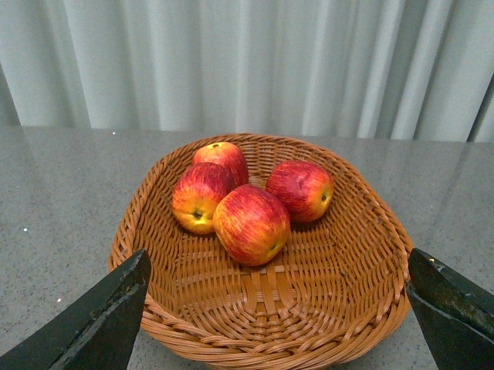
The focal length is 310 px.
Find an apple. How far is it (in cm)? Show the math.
Pixel: (251, 220)
Edge pixels: (226, 195), (276, 253)
Size in the image = √((276 − 226)² + (253 − 195)²) = 77 px
Actual size ≈ 6.8 cm
Distance from the camera = focal length × actual size ÷ size in the image = 310 × 6.8 ÷ 77 = 27.4 cm
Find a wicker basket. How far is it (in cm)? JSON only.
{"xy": [312, 308], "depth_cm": 25.1}
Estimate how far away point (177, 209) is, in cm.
30.5
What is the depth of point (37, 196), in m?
0.416
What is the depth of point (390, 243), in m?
0.249
